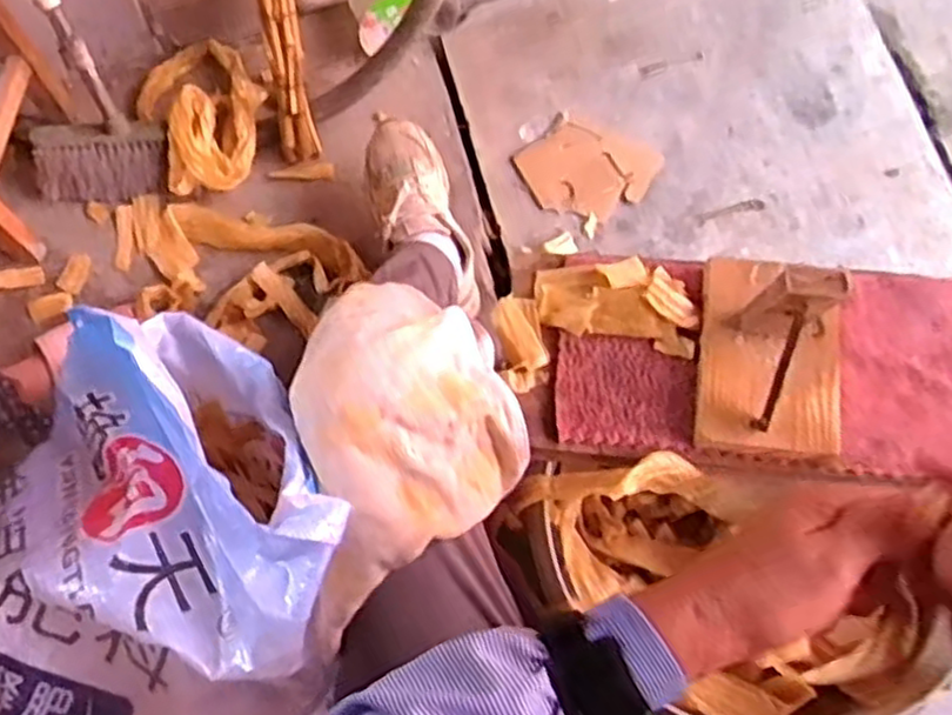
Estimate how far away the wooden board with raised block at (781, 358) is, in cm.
53.4
